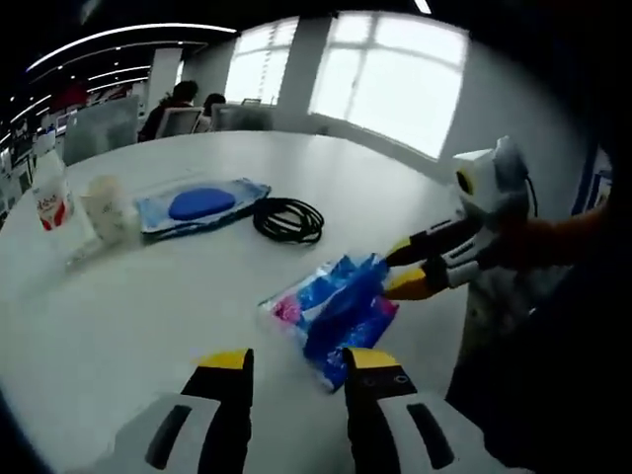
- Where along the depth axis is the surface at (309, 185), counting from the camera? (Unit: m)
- 0.469 m
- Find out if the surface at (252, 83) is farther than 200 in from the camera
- no
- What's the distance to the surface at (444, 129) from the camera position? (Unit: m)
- 1.608 m
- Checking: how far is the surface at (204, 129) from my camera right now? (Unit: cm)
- 137.5 cm
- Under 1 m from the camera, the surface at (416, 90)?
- no
